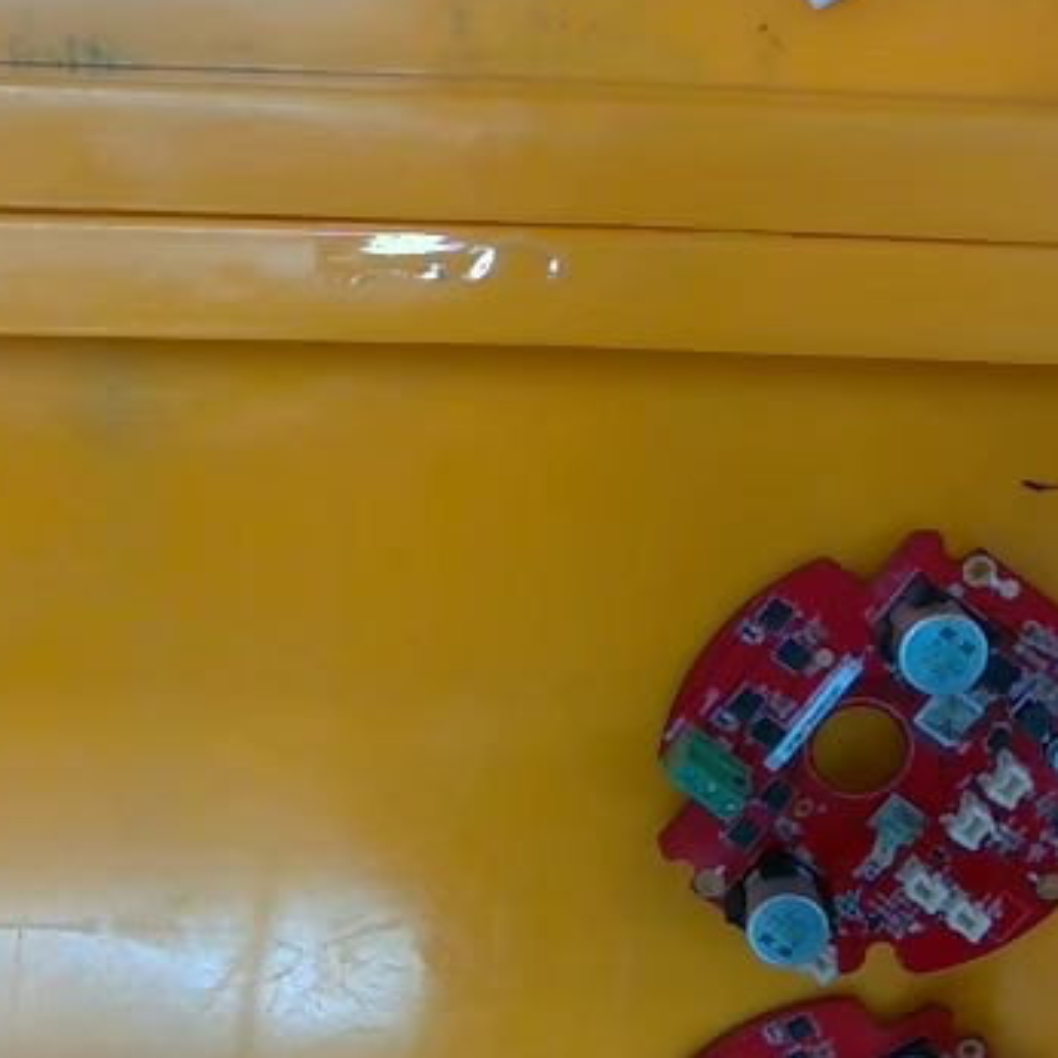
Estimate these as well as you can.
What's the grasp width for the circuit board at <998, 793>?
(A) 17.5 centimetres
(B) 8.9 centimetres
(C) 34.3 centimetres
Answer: B
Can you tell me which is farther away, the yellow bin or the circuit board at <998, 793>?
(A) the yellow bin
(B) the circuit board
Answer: B
